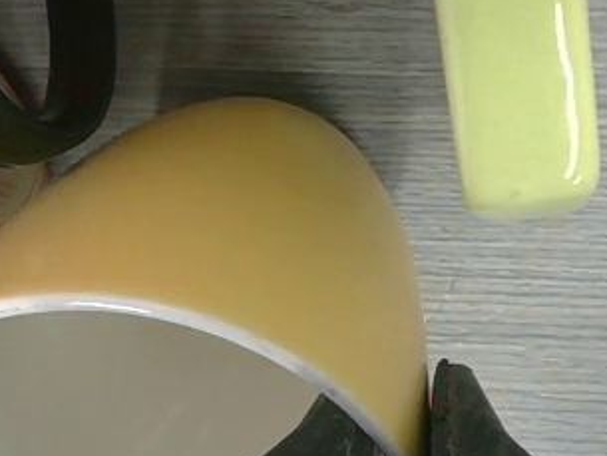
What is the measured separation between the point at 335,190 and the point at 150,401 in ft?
0.198

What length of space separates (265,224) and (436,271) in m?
0.100

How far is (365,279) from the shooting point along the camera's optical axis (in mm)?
127

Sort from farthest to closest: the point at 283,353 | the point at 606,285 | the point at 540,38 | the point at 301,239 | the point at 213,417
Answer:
the point at 606,285
the point at 213,417
the point at 301,239
the point at 283,353
the point at 540,38

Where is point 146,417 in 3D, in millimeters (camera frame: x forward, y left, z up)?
(171, 30, -37)

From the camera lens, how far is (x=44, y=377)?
0.161m

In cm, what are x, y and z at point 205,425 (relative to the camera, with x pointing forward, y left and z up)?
(17.3, 1.9, -3.9)

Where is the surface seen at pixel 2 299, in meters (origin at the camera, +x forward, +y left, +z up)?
(0.106, 0.035, -0.009)

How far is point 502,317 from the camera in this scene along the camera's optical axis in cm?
21.9

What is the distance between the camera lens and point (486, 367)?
227 millimetres

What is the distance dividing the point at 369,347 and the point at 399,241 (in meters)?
0.040

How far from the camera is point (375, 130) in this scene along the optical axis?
7.83 inches

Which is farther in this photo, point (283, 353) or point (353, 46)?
point (353, 46)

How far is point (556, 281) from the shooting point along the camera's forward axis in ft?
0.693

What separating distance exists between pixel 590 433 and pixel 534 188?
0.543 ft

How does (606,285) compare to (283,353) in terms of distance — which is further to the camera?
(606,285)

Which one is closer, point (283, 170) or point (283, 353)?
point (283, 353)

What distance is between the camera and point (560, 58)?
0.274ft

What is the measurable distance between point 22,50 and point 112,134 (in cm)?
2.6

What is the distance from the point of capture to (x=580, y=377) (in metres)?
0.224

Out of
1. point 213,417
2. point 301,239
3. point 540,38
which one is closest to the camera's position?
point 540,38

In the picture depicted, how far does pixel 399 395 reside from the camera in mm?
113
